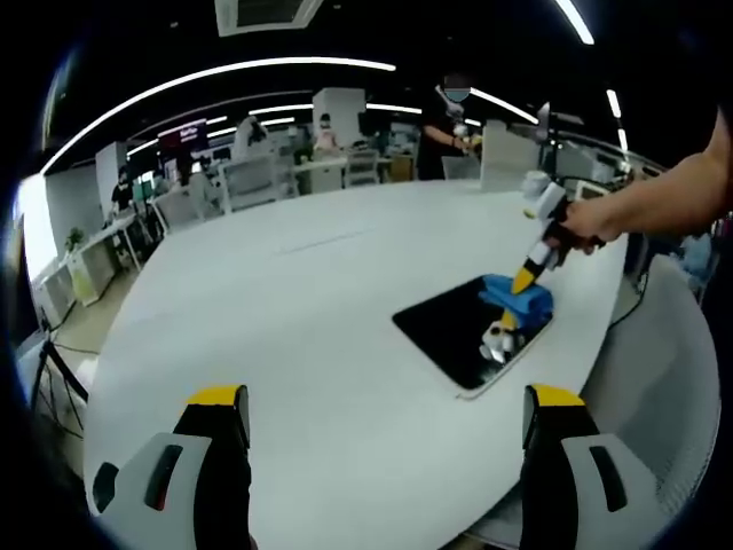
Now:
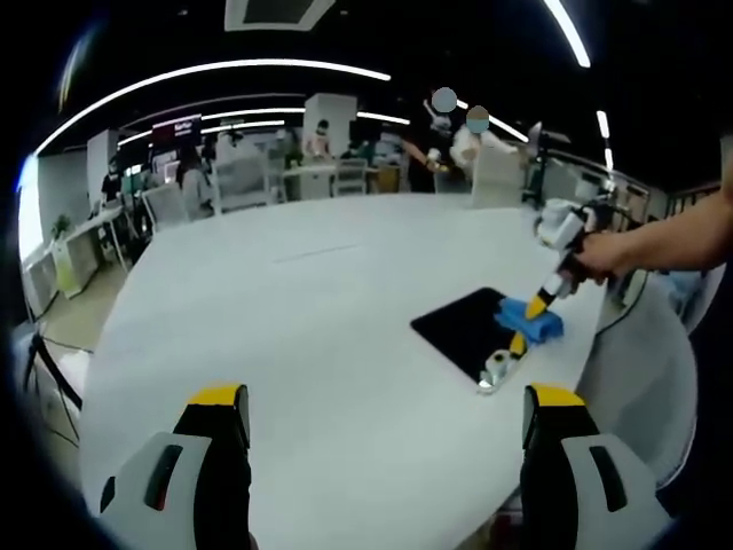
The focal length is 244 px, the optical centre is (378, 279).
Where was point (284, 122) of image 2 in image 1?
[294, 119]
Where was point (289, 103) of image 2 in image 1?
[296, 100]
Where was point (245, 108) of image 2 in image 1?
[251, 108]
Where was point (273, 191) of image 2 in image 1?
[283, 188]
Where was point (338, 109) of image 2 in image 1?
[346, 102]
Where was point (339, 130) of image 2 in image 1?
[349, 123]
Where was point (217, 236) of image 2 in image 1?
[220, 236]
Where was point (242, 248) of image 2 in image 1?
[241, 245]
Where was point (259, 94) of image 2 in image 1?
[265, 93]
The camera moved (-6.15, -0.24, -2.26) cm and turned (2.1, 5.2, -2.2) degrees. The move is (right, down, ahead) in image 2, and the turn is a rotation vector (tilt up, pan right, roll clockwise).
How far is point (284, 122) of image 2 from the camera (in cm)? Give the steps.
In image 1: (294, 119)
Lens distortion: too large to triangulate
Depth by eye ≈ 372.8 cm
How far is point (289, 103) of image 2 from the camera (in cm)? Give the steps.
In image 1: (296, 100)
Lens distortion: too large to triangulate
Depth by eye ≈ 357.6 cm
